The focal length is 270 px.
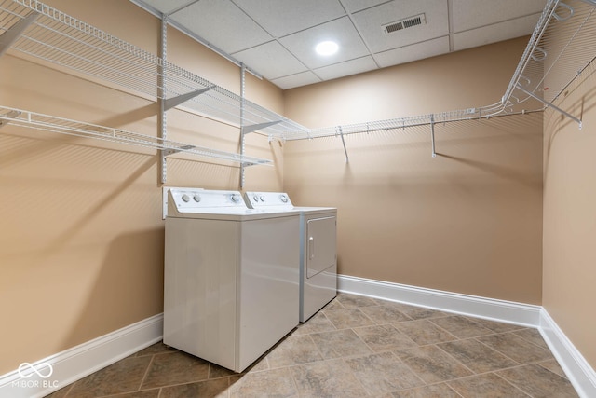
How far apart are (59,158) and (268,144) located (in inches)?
71.4

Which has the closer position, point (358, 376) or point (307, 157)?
point (358, 376)

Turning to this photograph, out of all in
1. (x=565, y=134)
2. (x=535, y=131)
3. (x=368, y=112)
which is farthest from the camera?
(x=368, y=112)

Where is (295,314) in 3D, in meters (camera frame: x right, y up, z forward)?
(-0.02, -0.83, 1.93)

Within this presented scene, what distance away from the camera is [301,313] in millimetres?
2037

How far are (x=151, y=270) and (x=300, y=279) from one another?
1029mm

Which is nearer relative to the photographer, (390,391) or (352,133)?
(390,391)

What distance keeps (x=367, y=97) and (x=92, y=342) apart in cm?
282

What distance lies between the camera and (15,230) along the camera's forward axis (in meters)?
1.22

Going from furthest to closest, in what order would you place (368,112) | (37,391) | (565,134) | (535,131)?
1. (368,112)
2. (535,131)
3. (565,134)
4. (37,391)

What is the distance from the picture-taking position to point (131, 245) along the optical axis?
1.66m

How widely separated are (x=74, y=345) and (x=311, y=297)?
4.84 ft

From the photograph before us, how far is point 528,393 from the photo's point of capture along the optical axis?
132 cm

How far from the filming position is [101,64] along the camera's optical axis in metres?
1.45

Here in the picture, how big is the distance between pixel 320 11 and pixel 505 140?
1707 millimetres

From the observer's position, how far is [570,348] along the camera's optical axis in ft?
4.81

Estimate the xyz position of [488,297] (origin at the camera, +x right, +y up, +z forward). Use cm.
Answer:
(154, -80, 216)

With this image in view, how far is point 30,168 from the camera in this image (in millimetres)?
1263

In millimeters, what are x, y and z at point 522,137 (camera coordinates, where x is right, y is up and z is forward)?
(1732, 473, 2061)

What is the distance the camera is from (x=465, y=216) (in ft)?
7.37

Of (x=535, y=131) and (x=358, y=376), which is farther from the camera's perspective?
(x=535, y=131)

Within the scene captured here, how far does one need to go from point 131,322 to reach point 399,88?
2814mm

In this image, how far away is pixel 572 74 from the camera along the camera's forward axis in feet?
4.96
